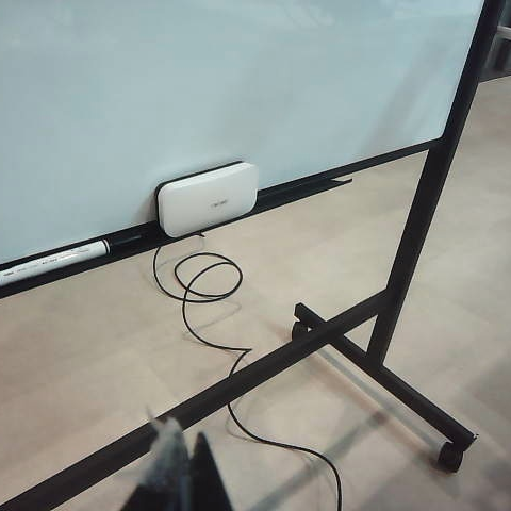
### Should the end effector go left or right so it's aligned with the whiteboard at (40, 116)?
Left.

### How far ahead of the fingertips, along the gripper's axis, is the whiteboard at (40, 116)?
That'd be 34.9 centimeters.

